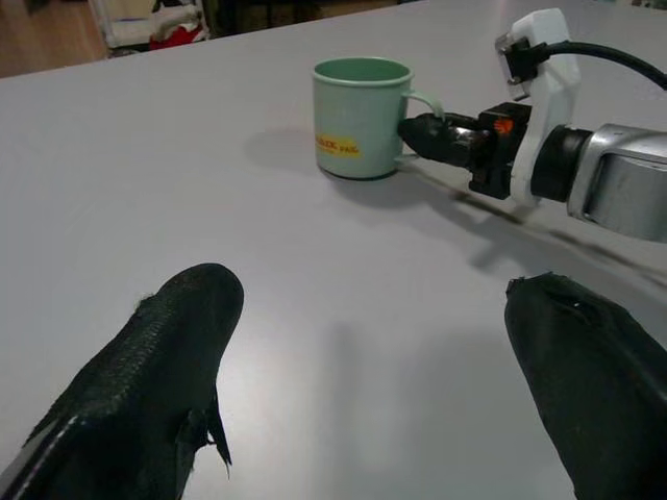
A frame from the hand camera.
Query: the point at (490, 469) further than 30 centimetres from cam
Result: No
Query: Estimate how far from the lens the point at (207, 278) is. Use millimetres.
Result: 88 millimetres
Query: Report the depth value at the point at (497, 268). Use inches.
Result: 10.8 inches
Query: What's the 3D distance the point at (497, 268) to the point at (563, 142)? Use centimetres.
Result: 8.5 centimetres
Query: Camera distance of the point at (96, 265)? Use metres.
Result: 0.265 metres
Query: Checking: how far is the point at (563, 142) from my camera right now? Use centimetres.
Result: 25.2 centimetres
